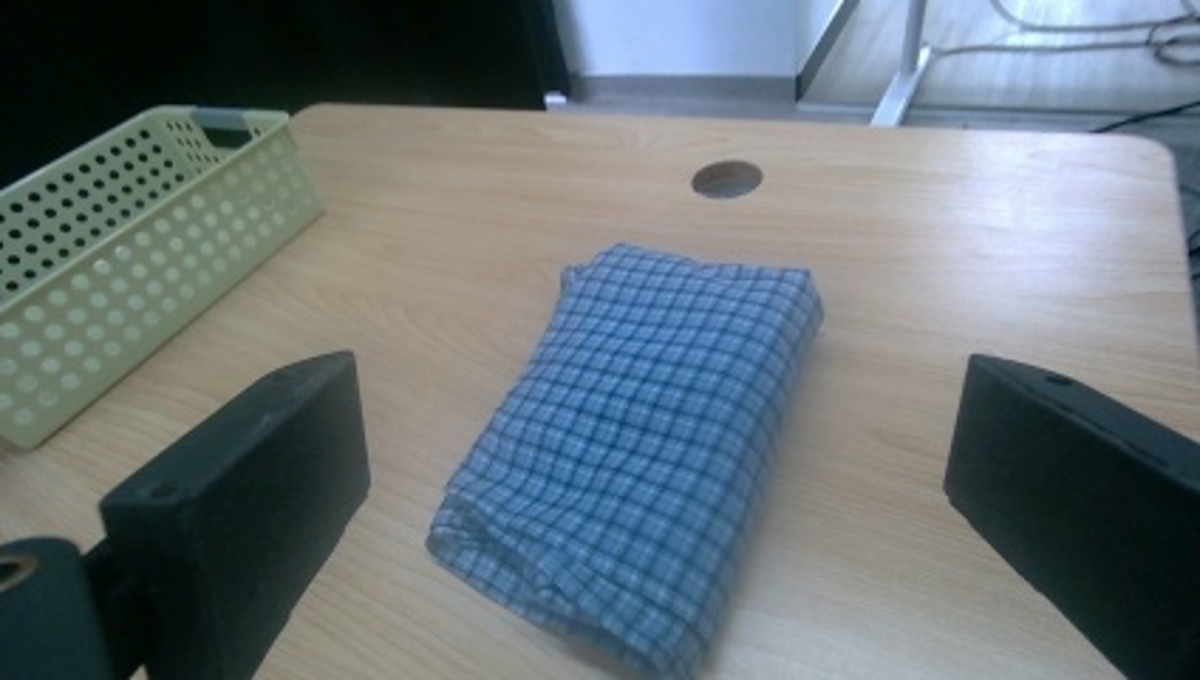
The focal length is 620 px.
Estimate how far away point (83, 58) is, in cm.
90.9
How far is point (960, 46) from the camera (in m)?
1.83
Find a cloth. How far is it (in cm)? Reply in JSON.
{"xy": [649, 432], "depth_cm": 25.7}
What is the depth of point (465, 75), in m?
1.49
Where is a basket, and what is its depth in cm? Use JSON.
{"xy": [134, 242], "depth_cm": 40.4}
